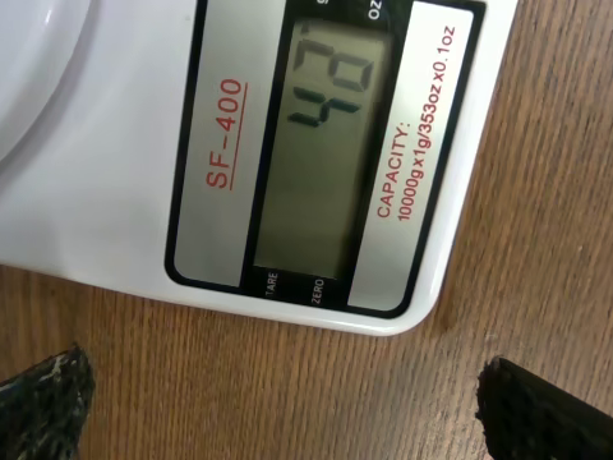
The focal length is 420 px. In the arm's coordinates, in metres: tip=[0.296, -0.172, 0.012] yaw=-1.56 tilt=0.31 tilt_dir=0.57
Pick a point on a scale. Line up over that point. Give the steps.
Scale: at (213, 160)
Going straight down, the gripper lands at: (302, 337)
Error right in the picture ≈ -0.016 m
Error up in the picture ≈ 0.049 m
Picture right, in the arm's axes = (cos(yaw), sin(yaw)) = (cos(-1.56), sin(-1.56)) = (0.011, -1.000)
Picture up, in the arm's axes = (-sin(yaw), cos(yaw)) = (1.000, 0.011)
Move = error right · picture right + error up · picture up = -0.016 · (0.011, -1.000) + 0.049 · (1.000, 0.011) = (0.049, 0.017) m
Goal = tip + move = (0.296, -0.172) + (0.049, 0.017) = (0.345, -0.155) m
Distance to move = √(0.049² + 0.017²) = 0.052 m
Lined up already (within 0.02 m)? 0.052 ≥ 0.02, so no
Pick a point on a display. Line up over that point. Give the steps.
Display: at (339, 53)
Going straight down, the gripper lands at: (302, 337)
Error right in the picture ≈ 0.009 m
Error up in the picture ≈ 0.071 m
Picture right, in the arm's axes = (cos(yaw), sin(yaw)) = (cos(-1.56), sin(-1.56)) = (0.011, -1.000)
Picture up, in the arm's axes = (-sin(yaw), cos(yaw)) = (1.000, 0.011)
Move = error right · picture right + error up · picture up = 0.009 · (0.011, -1.000) + 0.071 · (1.000, 0.011) = (0.071, -0.008) m
Goal = tip + move = (0.296, -0.172) + (0.071, -0.008) = (0.367, -0.180) m
Distance to move = √(0.071² + (-0.008)²) = 0.071 m
Lined up already (within 0.02 m)? 0.071 ≥ 0.02, so no
